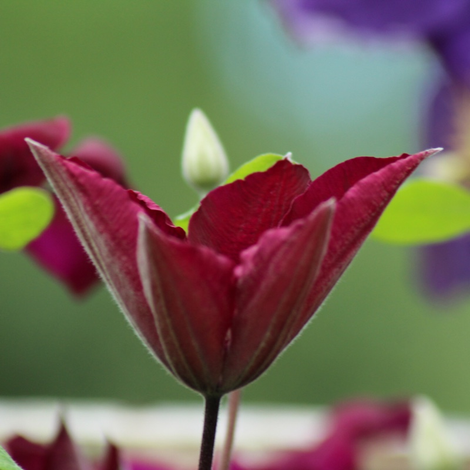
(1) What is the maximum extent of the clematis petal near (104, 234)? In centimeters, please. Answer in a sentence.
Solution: It's about 5.4 cm long.
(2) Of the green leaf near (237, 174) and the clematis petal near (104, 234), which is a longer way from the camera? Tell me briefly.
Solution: The green leaf.
